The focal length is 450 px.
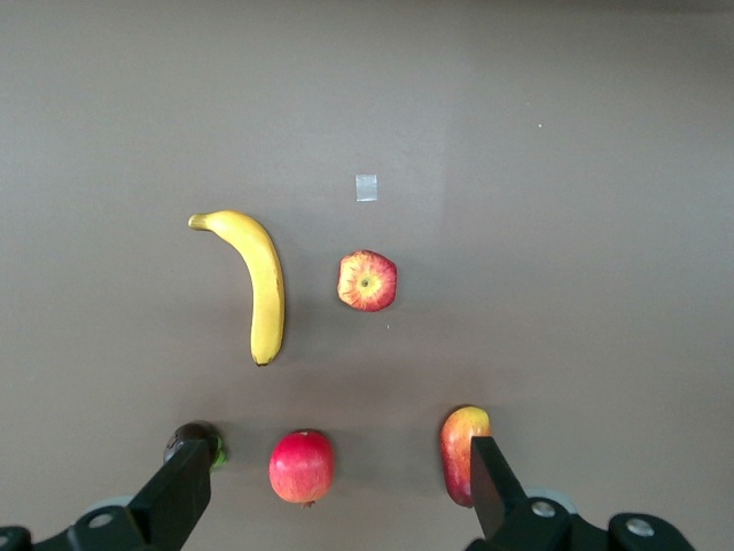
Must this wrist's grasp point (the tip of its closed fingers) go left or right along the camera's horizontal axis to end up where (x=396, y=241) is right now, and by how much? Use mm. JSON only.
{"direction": "right", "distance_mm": 41}

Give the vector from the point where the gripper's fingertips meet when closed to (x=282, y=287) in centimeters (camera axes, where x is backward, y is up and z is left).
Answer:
(-35.4, 5.4, 9.2)

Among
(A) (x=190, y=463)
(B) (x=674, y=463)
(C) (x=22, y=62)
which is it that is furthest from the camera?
(B) (x=674, y=463)

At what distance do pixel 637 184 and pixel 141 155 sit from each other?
23.01 inches

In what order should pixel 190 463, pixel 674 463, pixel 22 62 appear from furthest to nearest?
pixel 674 463
pixel 22 62
pixel 190 463

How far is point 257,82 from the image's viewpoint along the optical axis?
50.4 centimetres

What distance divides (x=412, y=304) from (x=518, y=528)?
0.44 m

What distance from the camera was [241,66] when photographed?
502 mm

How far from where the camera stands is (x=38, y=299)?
52.9cm

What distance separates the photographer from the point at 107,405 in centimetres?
54.6

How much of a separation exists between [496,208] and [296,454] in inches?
14.44

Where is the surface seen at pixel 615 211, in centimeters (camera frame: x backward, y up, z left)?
(-53.0, 8.2, -29.4)

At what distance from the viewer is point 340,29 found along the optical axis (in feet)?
1.64

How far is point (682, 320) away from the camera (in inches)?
21.54

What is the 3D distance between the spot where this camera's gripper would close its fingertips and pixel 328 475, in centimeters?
38.8

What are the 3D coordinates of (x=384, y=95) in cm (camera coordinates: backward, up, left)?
(-50.9, 21.2, -1.6)

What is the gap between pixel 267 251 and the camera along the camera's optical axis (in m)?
0.50

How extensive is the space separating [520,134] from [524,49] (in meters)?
0.10

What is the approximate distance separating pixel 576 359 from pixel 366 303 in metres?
0.28

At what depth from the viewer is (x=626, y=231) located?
533mm

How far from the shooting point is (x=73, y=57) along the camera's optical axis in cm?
49.6

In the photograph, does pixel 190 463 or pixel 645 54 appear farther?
pixel 645 54

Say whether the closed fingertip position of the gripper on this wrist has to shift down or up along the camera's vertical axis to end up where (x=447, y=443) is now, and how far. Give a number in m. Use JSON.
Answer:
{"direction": "down", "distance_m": 0.131}

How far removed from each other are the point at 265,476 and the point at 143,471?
0.15 metres

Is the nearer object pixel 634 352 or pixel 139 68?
pixel 139 68

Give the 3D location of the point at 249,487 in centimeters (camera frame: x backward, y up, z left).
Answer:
(-56.2, -26.3, 15.4)
